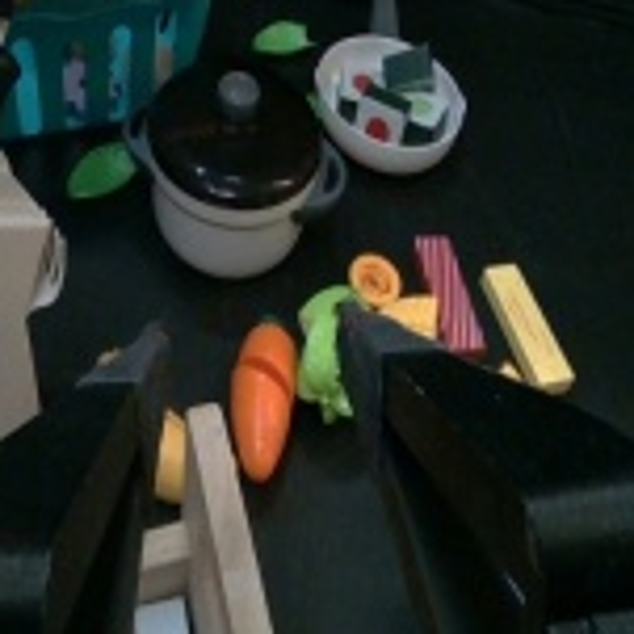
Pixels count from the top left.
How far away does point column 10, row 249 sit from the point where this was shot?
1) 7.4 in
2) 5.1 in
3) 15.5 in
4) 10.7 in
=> 4
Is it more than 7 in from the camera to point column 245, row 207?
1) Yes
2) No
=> 1
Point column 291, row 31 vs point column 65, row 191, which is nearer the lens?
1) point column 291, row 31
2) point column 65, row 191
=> 2
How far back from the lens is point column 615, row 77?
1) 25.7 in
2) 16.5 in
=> 1
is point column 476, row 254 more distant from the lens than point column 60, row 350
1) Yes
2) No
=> 1
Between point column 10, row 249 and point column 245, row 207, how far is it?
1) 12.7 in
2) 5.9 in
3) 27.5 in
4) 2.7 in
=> 2
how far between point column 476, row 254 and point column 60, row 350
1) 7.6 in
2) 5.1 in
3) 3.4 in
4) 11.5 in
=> 4
